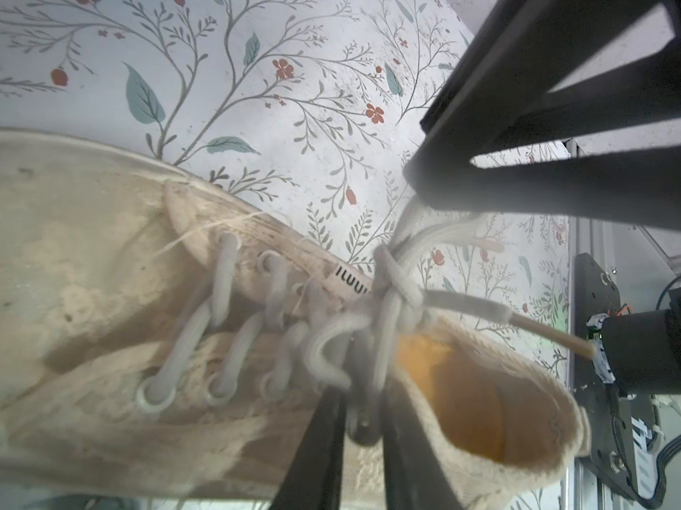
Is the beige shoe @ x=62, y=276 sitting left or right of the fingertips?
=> left
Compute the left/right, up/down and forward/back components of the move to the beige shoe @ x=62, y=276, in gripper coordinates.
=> 8.2 cm to the left; 3.6 cm up; 0.8 cm forward
